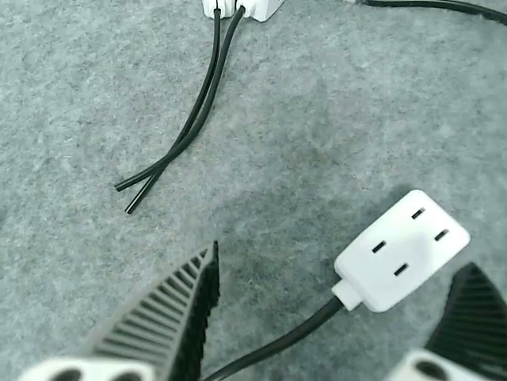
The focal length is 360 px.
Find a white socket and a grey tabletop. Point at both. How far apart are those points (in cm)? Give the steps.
White socket: pixel (400, 249), depth ≈ 14.6 cm
Grey tabletop: pixel (333, 102), depth ≈ 19.7 cm
Difference across the image ≈ 7.4 cm
Depth difference = 19.7 - 14.6 = 5.1 cm
Distance = √(difference across the image² + depth difference²) = √(7.4² + 5.1²) = 9.0 cm
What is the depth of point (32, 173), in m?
0.210
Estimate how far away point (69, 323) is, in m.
0.177
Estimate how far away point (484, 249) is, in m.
0.161
